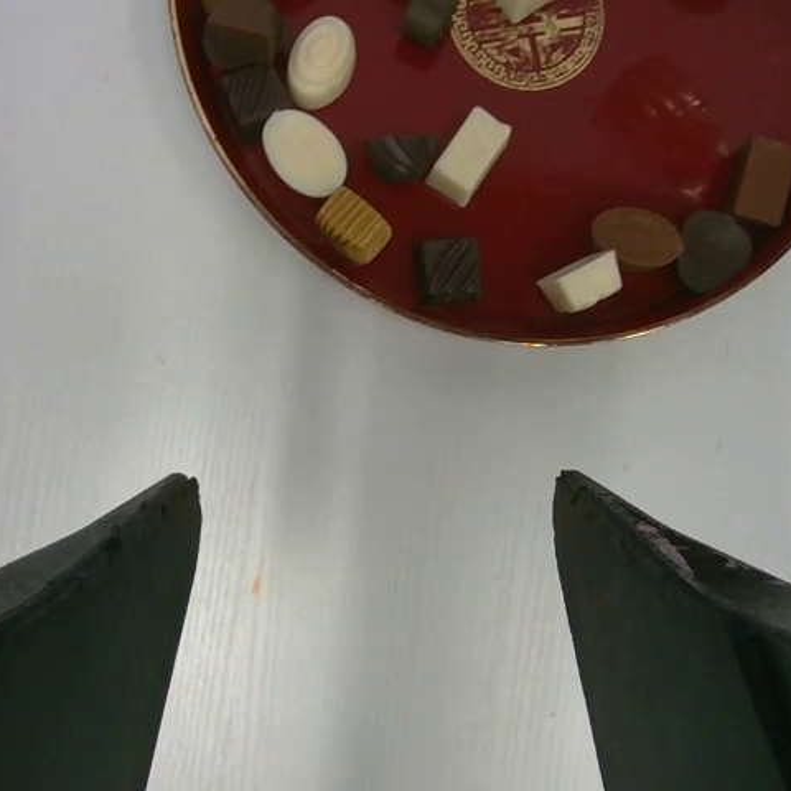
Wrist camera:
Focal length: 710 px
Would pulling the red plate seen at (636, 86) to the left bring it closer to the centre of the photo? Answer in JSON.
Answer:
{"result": "yes"}
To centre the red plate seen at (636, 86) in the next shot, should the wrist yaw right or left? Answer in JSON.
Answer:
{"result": "right"}
